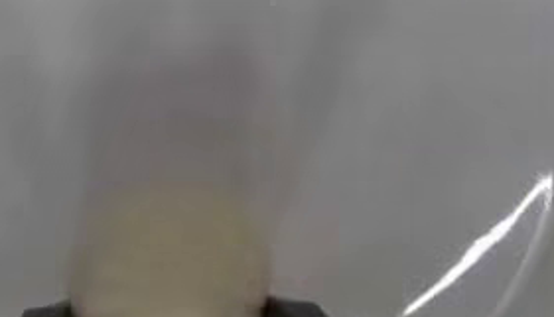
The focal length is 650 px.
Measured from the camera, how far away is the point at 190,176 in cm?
24.7

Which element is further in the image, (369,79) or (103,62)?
(369,79)

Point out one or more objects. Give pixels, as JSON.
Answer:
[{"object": "baozi", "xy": [168, 286]}]

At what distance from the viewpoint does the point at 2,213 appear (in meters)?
0.23

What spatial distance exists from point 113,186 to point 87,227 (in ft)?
0.06

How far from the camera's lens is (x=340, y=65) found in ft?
0.86

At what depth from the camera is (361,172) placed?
0.27 meters

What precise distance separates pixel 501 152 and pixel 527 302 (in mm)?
64

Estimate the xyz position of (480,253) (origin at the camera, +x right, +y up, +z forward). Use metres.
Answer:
(0.079, -0.038, 0.279)

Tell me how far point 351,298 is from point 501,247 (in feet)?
0.22

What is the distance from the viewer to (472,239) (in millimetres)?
277

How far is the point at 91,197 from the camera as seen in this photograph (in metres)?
0.24

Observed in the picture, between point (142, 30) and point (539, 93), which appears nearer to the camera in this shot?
point (142, 30)

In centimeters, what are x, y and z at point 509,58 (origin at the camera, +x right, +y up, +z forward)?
(8.9, 3.9, 27.7)

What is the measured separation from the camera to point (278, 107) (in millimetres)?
257

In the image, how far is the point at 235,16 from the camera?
252mm

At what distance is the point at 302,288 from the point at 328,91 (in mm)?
77
